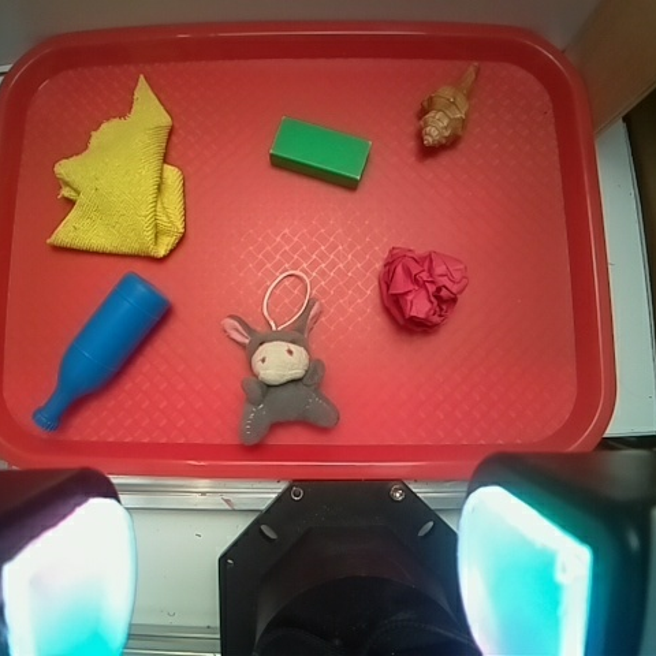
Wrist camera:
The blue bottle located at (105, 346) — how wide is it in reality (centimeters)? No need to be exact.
About 3 centimeters.

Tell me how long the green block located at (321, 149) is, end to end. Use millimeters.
About 67 millimeters.

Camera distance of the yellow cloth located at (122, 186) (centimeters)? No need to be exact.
About 31 centimeters.

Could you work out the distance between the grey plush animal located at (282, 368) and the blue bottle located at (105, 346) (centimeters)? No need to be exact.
About 11 centimeters.

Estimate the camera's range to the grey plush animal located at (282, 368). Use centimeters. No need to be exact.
About 28 centimeters.

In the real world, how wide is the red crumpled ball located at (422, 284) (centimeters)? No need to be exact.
About 5 centimeters.

